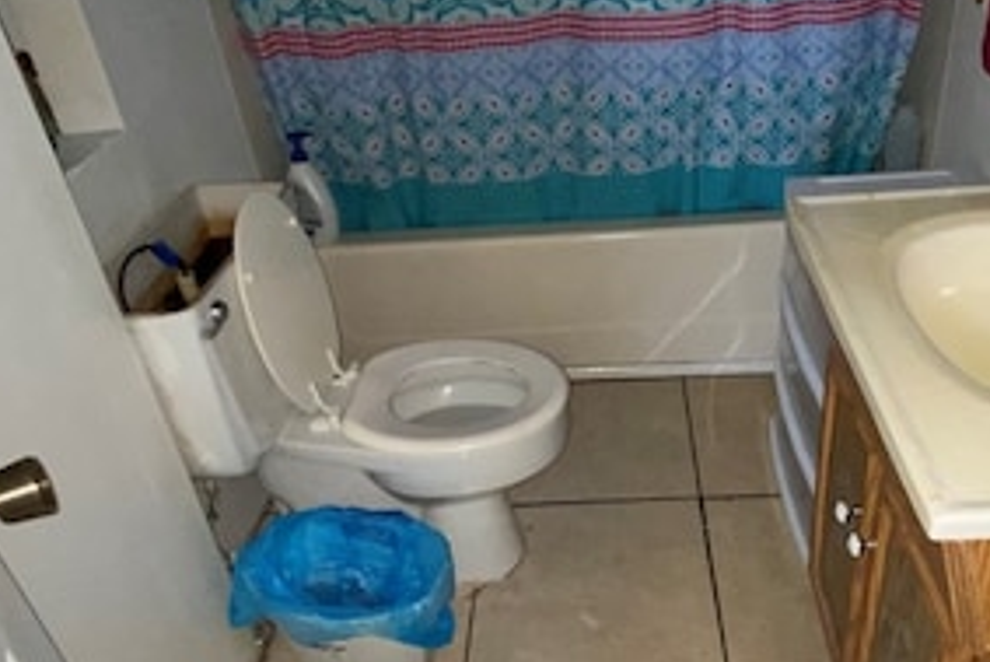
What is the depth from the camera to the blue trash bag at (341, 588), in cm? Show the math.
Opposite edges: (230, 569), (455, 583)
Real size parallel to the image plane ≈ 38.9 cm
Size in pixels = √((455 − 230)² + (583 − 569)²) = 225 px
Focal length ≈ 940 px
Depth = focal length × real size / size in pixels = 940 × 38.9 / 225 = 162.5 cm
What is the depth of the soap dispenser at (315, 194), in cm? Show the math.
Opposite edges: (287, 133), (332, 243)
Real size parallel to the image plane ≈ 27.3 cm
Size in pixels = √((332 − 287)² + (243 − 133)²) = 119 px
Depth = focal length × real size / size in pixels = 940 × 27.3 / 119 = 215.6 cm
